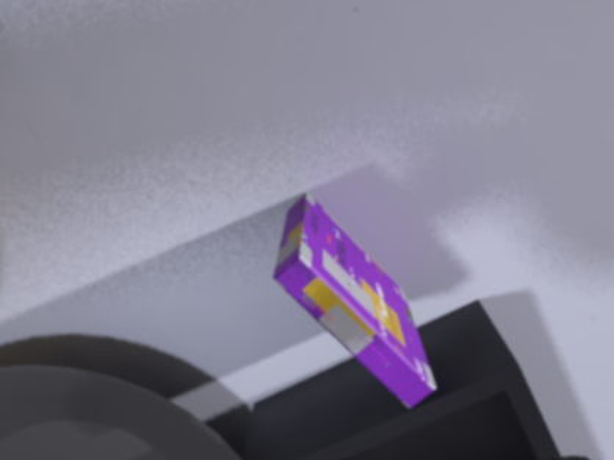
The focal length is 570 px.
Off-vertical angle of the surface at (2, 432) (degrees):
69
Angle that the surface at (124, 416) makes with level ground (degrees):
26
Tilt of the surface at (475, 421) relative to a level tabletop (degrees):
0
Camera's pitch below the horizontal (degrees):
73
